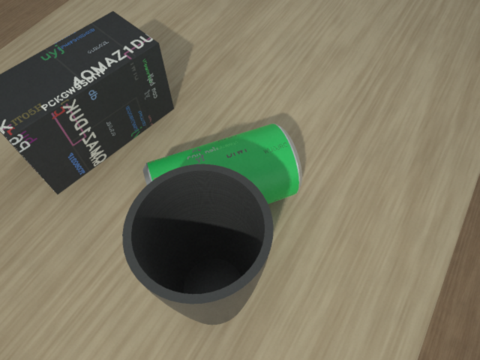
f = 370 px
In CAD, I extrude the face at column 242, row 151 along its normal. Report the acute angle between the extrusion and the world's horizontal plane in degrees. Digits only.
88
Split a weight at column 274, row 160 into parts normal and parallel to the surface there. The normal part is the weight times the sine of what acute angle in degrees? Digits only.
62
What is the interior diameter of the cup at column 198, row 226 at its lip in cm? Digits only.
7.0
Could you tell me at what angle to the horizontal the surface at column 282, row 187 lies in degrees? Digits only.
72
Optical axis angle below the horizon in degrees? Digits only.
59
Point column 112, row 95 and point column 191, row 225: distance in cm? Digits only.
14.6
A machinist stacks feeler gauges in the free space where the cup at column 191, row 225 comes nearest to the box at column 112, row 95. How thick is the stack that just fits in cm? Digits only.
13.3
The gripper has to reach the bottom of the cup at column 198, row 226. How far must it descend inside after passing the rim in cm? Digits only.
12.0
